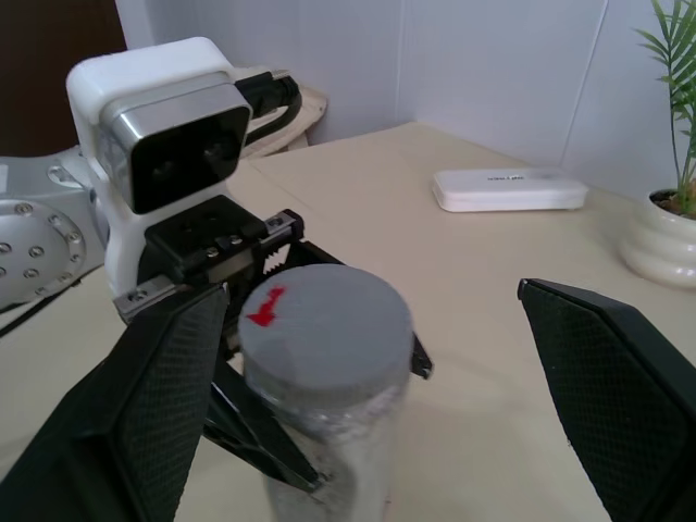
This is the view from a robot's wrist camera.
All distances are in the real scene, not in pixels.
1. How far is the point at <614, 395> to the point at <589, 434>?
1 cm
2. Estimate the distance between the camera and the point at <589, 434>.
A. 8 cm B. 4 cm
A
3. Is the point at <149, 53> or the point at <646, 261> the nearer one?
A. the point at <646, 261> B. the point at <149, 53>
B
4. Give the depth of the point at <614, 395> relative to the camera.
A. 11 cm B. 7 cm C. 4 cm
B
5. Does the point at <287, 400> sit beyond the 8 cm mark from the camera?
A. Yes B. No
A
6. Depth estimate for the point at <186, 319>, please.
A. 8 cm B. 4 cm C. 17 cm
A
